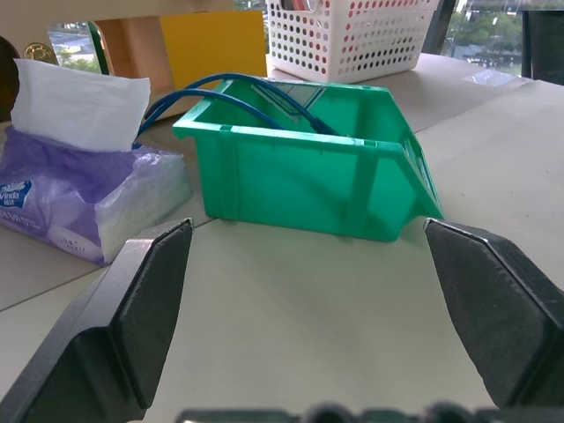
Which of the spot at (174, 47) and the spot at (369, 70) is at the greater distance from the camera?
the spot at (369, 70)
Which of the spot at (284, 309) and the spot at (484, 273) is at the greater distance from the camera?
the spot at (284, 309)
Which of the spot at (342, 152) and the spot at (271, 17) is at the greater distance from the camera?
the spot at (271, 17)
